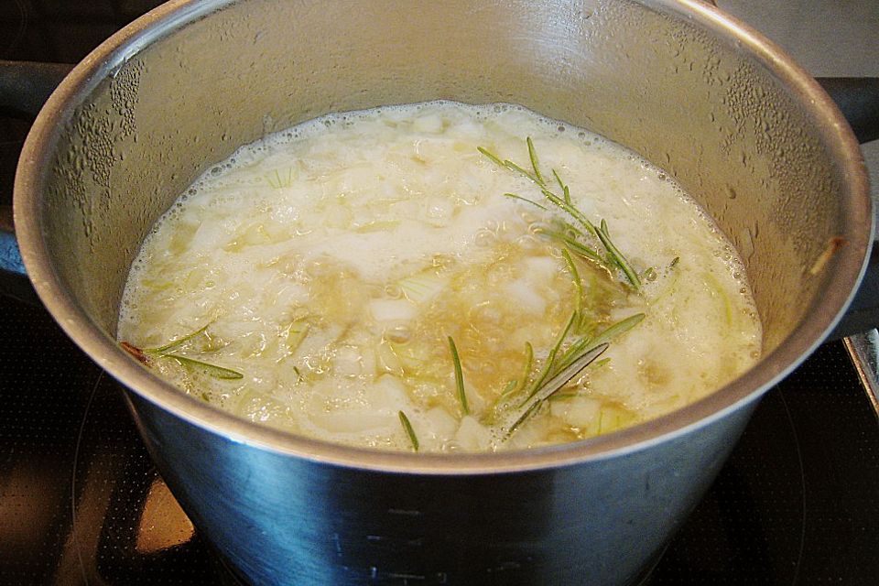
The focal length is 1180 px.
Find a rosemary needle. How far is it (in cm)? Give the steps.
Location: (554, 386)
Edges: (504, 434), (606, 342)
Apparent size = sqrt((606 - 504)^2 + (434 - 342)^2) = 137 px
Physical size: about 3.4 cm
Depth = focal length * physical size / apparent size = 1180 * 3.4 / 137 = 29.3 cm
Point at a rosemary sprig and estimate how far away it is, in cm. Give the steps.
Location: (566, 206)
Edges: (476, 147), (639, 277)
Apparent size = sqrt((639 - 476)^2 + (277 - 147)^2) = 208 px
Physical size: about 5.9 cm
Depth = focal length * physical size / apparent size = 1180 * 5.9 / 208 = 33.5 cm
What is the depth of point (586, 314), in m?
0.31
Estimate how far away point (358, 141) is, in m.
0.37
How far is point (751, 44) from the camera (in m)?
0.31
